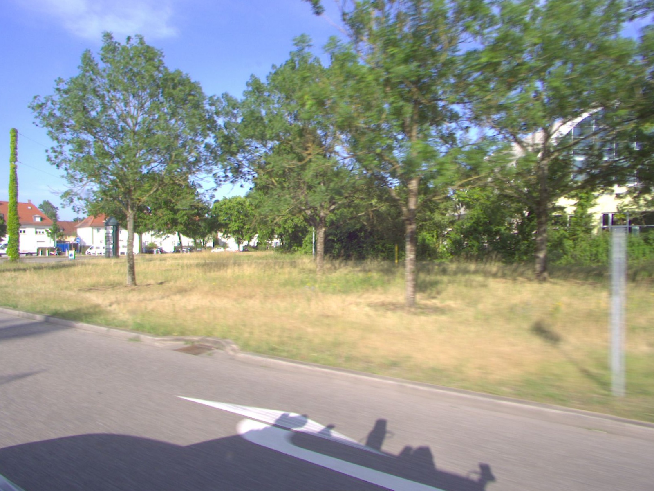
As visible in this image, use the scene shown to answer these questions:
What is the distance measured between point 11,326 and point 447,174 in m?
9.21

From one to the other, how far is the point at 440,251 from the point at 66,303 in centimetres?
2499

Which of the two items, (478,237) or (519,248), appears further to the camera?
(478,237)

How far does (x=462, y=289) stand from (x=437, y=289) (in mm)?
811

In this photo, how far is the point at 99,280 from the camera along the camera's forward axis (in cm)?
1829

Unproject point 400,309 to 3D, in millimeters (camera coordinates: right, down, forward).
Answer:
(1947, 1619, 10550)

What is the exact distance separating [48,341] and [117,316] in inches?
74.7

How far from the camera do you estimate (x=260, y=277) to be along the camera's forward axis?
1634 cm

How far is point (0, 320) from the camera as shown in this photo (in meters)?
9.06

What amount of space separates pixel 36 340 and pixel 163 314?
248 cm

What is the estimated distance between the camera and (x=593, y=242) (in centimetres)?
2405

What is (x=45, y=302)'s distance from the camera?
11.1 meters

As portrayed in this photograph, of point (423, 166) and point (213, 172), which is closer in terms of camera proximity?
point (423, 166)

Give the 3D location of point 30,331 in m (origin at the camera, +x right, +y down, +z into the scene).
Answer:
(-5.70, 1.59, 7.77)

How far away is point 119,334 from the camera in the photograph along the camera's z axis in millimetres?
7508

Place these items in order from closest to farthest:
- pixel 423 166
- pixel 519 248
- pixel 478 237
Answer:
pixel 423 166 < pixel 519 248 < pixel 478 237

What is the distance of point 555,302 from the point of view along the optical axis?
29.9 ft

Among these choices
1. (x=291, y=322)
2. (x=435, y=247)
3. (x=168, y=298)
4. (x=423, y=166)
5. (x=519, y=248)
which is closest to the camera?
(x=423, y=166)

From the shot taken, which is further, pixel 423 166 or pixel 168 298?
pixel 168 298

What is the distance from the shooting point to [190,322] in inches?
311

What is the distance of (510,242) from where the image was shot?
87.2ft

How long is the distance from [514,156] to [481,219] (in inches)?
786

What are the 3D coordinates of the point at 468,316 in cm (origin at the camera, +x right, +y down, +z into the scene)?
(309, 150, 871)
